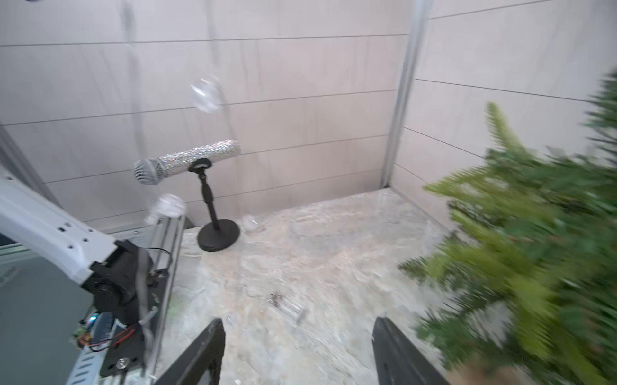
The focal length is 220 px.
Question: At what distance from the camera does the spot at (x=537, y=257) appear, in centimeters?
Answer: 16.0 centimeters.

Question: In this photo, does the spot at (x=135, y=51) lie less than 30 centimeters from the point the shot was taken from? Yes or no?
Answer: No.

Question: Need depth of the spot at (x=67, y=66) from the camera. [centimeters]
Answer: 46.4 centimeters.

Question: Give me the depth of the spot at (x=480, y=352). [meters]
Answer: 0.234 meters.

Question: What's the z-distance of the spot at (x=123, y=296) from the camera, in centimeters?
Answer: 36.0 centimeters.

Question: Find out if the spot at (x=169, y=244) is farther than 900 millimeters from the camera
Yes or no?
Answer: No.

